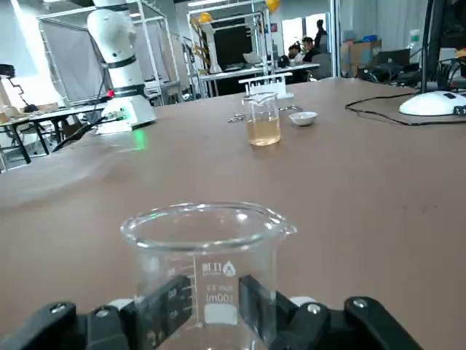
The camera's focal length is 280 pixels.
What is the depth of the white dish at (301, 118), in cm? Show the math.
Physical size ~ 6.1 cm
Edge pixels: (290, 118), (315, 118)
Size in the image = 315 - 290 = 25 px
Depth = focal length * physical size / size in the image = 280 * 6.1 / 25 = 68.3 cm
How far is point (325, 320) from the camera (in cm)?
9.5
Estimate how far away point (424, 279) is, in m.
0.210
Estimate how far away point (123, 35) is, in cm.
96.0
